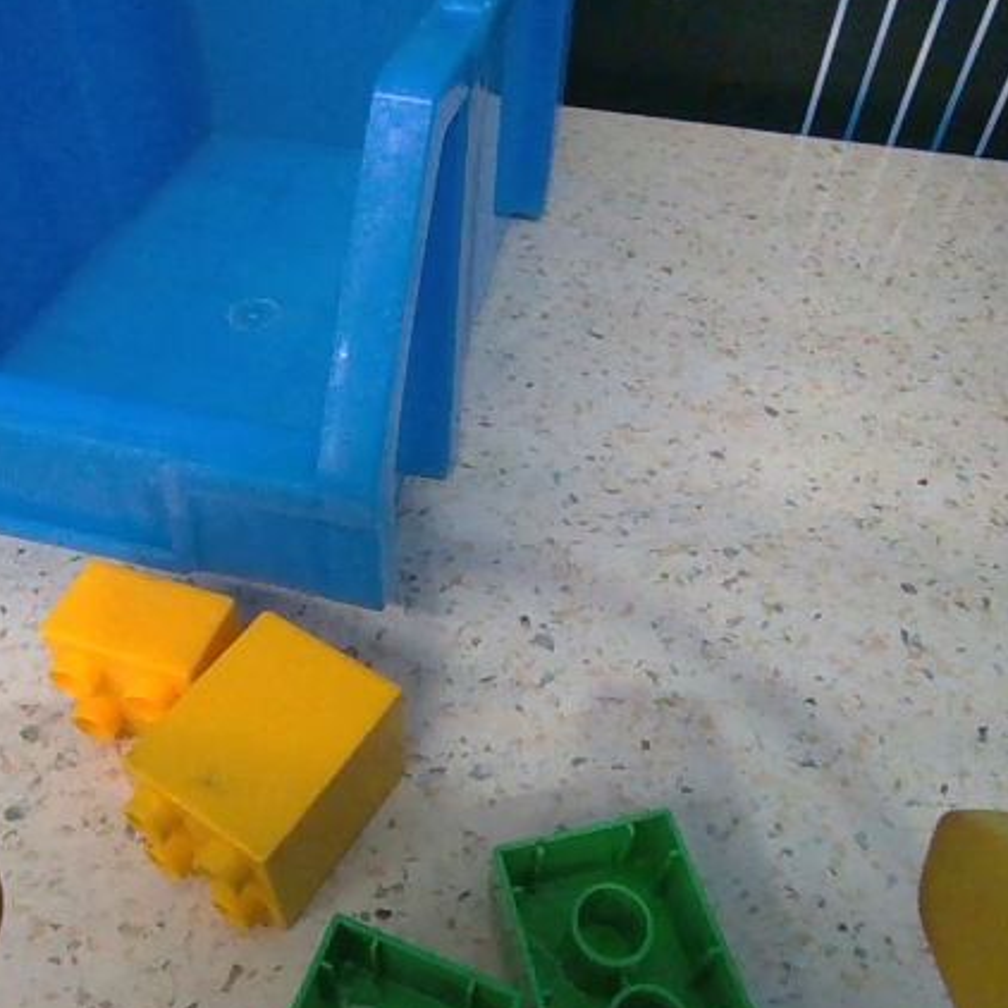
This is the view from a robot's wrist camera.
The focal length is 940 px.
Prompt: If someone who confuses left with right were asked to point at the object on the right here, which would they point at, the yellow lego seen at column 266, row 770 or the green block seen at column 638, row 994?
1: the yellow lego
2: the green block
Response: 1

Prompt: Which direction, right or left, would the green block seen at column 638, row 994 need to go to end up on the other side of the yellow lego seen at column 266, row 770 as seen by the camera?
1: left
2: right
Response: 1

